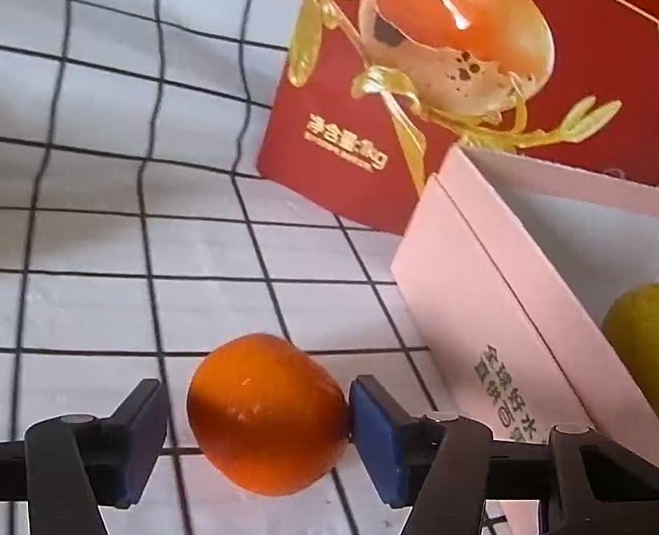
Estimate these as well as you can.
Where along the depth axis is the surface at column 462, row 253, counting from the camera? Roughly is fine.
approx. 22 cm
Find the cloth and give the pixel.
column 59, row 167
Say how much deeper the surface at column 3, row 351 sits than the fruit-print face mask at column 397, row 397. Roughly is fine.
This photo doesn't show any fruit-print face mask.
